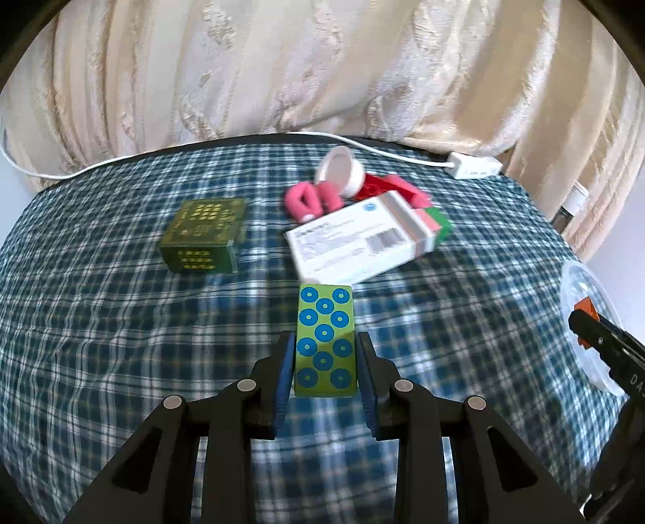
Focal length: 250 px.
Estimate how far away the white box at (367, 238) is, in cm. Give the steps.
Physical size ≈ 10.2 cm
Endpoints: (295, 268), (419, 217)
Size in the image = √((419 − 295)² + (268 − 217)²) = 134 px
Distance = focal length × physical size / size in the image = 250 × 10.2 / 134 = 19.0 cm
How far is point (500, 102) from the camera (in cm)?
28.2
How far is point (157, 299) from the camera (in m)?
0.166
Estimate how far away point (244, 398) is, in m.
0.069
